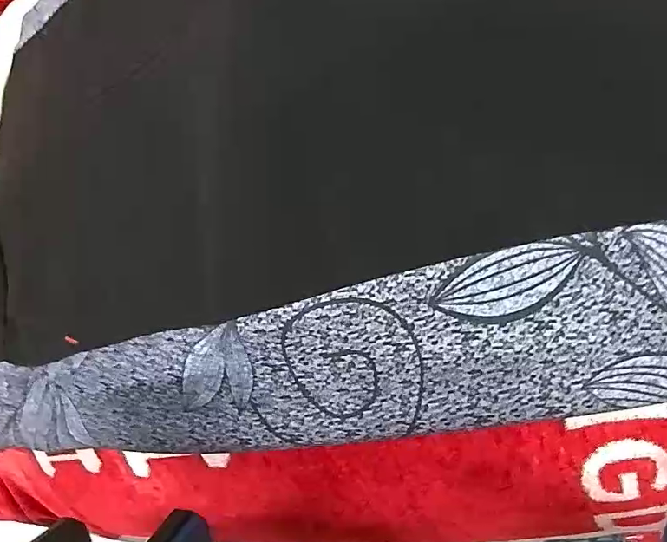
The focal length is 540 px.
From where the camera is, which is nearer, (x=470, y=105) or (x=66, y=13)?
(x=470, y=105)

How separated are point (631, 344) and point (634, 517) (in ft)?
0.228

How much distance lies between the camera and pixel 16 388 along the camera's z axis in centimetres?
21.8

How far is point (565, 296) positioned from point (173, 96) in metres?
0.146

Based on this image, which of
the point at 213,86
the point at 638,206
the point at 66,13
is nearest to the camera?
the point at 638,206

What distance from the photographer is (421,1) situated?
0.140m

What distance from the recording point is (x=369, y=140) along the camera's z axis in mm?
139

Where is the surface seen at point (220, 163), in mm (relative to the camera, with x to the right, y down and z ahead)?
(-35, -34, 161)

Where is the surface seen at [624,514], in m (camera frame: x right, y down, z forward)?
(0.090, 0.075, 0.137)

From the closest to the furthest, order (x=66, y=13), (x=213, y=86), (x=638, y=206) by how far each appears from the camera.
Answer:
(x=638, y=206)
(x=213, y=86)
(x=66, y=13)

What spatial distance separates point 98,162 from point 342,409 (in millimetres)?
135

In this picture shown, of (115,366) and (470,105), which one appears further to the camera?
(115,366)

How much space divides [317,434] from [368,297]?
0.144 feet

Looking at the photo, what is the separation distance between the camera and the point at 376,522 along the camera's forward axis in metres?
0.169

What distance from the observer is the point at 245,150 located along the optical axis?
0.157m

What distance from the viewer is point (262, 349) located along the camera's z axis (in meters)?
0.150

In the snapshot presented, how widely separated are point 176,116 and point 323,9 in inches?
2.38

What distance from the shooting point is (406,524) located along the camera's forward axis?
0.166 metres

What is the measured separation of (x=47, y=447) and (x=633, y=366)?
227 millimetres

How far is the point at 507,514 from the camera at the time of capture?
0.149 metres

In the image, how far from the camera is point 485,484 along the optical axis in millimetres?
147

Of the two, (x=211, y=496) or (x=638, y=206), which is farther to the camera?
(x=211, y=496)

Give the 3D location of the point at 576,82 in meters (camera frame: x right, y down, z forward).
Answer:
(0.057, -0.049, 0.118)
